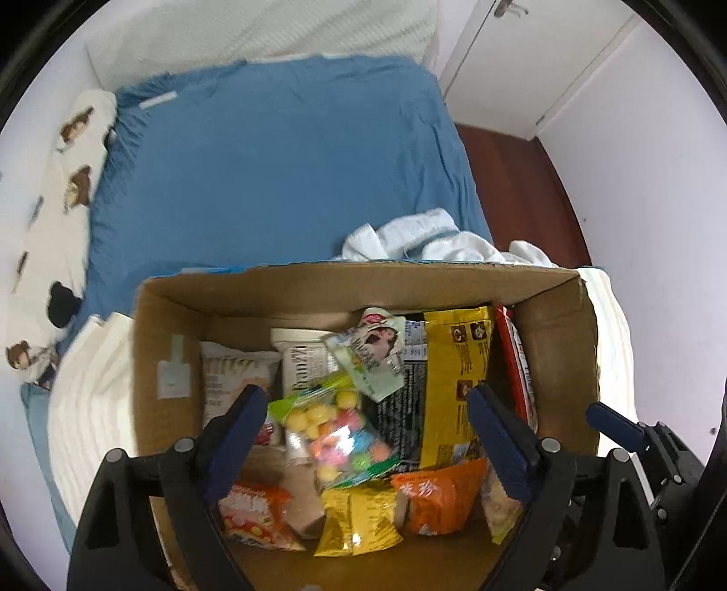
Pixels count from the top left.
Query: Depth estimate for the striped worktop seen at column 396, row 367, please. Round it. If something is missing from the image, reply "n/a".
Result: n/a
Query: Find a pale green packet and give the pixel. If something is missing from the image, reply "n/a".
Result: column 373, row 359
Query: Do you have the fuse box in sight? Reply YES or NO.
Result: NO
Query: Do you have the smooth blue bedsheet in sight? Reply YES or NO.
Result: YES
